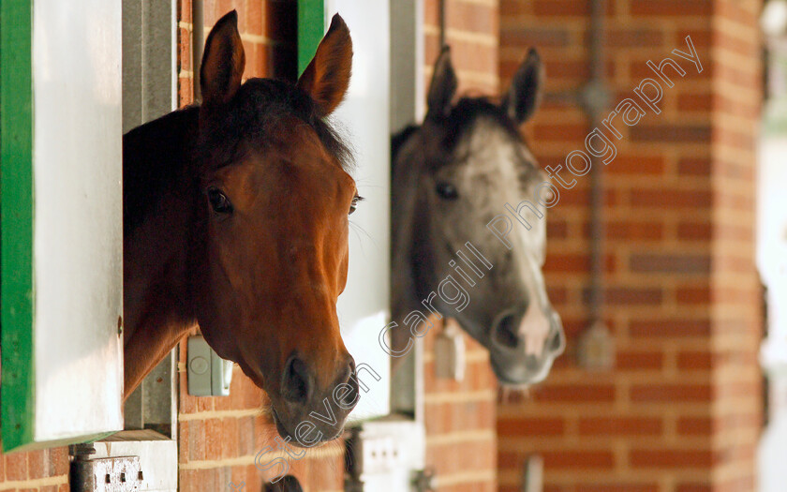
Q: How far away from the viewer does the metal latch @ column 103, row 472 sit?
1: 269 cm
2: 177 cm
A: 1: 269 cm
